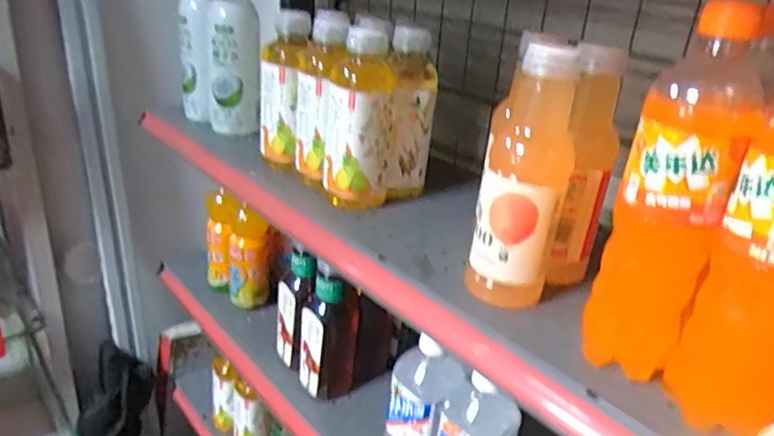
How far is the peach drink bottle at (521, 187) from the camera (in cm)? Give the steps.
Endpoints: (551, 34), (504, 307)
Actual size ≈ 21.6 cm
Size in pixels = sqrt((551 - 504)^2 + (307 - 34)^2) = 277 px
Focal length ≈ 540 px
Distance = focal length * actual size / size in pixels = 540 * 21.6 / 277 = 42.1 cm
